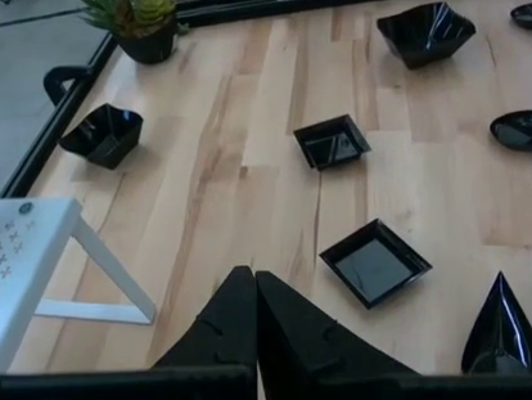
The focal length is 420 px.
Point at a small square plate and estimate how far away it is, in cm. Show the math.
Pixel: (373, 260)
Opposite edges: (350, 234), (399, 287)
Size in pixels = √((399 - 350)² + (287 - 234)²) = 72 px
Actual size ≈ 5.7 cm
Depth = focal length × actual size / size in pixels = 420 × 5.7 / 72 = 33.2 cm
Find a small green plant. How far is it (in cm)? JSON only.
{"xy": [133, 17], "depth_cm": 59.5}
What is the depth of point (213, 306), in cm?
8.2
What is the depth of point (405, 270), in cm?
32.7
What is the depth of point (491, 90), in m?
0.433
